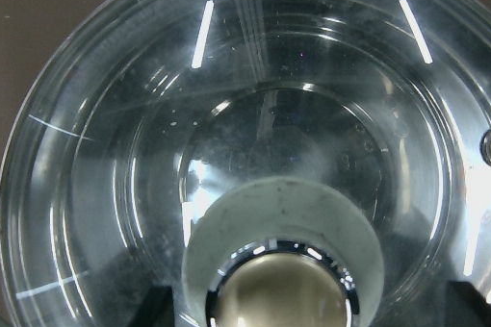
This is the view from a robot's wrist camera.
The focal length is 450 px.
Distance from the fingertips to the lid: 13.0 centimetres.
